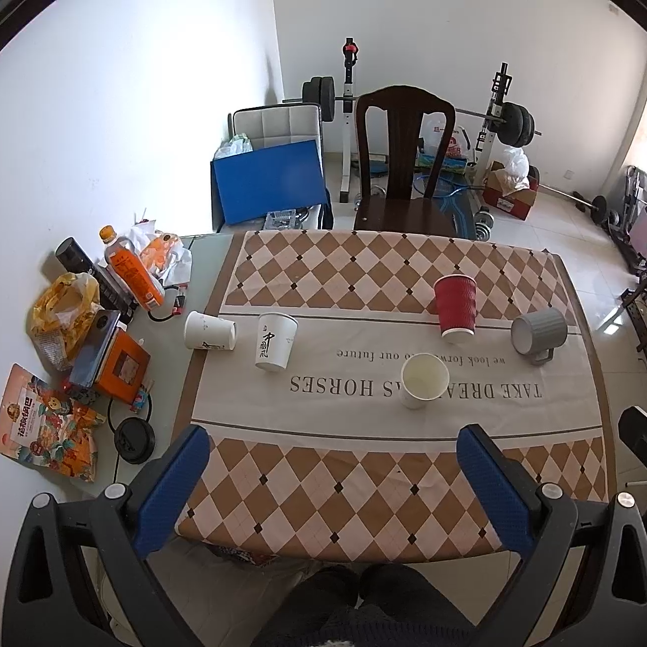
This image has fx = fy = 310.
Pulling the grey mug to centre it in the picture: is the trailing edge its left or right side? Right.
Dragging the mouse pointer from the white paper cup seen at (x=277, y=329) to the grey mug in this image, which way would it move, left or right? Right.
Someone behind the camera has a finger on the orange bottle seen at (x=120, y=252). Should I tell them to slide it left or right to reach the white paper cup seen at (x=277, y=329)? Right.
